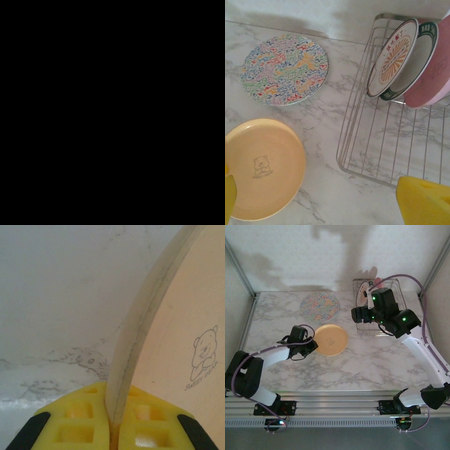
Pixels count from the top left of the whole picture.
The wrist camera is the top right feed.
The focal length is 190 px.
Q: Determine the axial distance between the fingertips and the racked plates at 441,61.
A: Around 258 mm
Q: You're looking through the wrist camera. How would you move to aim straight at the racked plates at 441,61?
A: Right 215 mm, then up 23 mm
